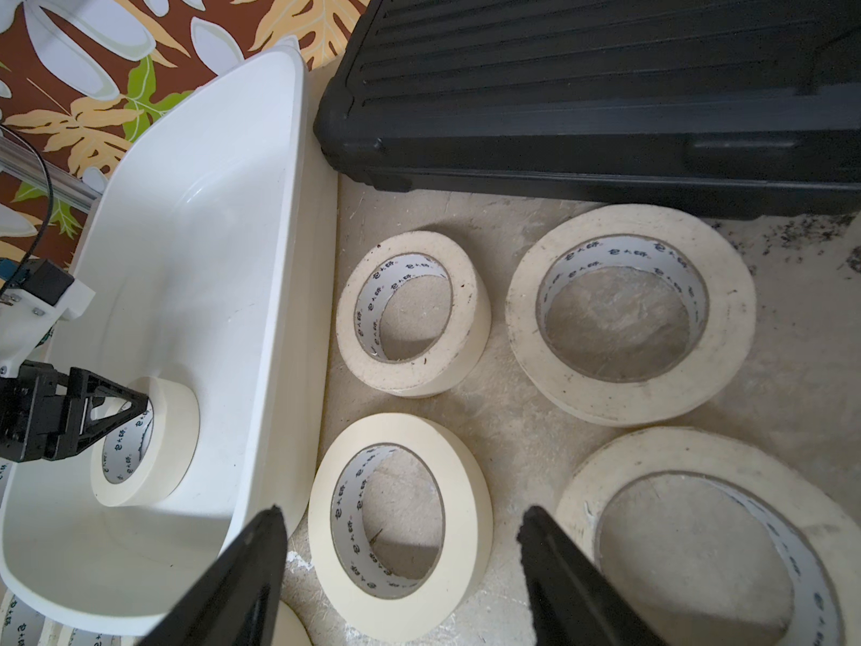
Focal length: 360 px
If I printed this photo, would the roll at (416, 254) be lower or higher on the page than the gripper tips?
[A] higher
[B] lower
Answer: [A]
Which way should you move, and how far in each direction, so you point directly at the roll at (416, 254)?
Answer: 1.2 cm to the right and 0.8 cm up.
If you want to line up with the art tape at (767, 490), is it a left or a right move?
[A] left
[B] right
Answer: [B]
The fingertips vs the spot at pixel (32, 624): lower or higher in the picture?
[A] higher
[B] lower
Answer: [A]
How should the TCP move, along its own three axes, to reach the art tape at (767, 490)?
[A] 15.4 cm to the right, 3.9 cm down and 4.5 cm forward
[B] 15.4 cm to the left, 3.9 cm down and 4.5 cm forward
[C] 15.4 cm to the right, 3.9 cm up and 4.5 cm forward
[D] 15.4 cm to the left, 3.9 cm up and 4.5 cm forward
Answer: [A]
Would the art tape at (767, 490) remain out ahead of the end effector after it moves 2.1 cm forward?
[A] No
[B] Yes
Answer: [B]
